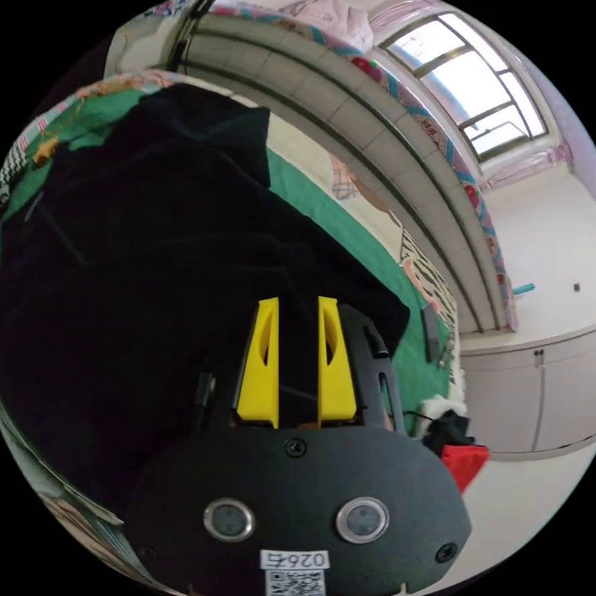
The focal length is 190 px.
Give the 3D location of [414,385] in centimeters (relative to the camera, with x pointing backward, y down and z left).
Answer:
(-47.9, 27.2, -36.6)

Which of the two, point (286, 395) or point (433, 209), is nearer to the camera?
point (286, 395)

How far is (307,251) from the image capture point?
1.061 ft

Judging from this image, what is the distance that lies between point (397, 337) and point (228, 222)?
0.437 metres

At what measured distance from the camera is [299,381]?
28.4 cm

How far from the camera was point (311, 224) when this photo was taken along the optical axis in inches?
13.02

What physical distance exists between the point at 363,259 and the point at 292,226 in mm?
232

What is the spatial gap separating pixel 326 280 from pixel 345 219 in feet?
0.759

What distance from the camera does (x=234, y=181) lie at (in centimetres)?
24.1

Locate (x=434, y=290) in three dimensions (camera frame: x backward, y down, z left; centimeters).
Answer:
(-71.6, -4.2, -62.0)

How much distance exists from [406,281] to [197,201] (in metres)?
0.609

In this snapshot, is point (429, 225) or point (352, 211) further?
point (429, 225)

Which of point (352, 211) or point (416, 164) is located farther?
point (416, 164)

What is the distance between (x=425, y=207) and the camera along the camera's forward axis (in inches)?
39.57

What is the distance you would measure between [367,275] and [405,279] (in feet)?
0.850

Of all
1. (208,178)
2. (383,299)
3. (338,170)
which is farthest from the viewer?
(338,170)

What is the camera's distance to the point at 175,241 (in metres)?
0.208

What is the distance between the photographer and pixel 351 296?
37.0 centimetres

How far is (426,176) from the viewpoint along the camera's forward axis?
0.836 m

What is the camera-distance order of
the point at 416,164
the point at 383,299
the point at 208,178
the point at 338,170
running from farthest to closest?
the point at 416,164 → the point at 338,170 → the point at 383,299 → the point at 208,178

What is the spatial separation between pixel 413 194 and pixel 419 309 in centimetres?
89.0

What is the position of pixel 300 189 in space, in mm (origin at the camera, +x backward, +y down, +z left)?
(-412, -263, -6)

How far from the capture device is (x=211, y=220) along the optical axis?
238 millimetres
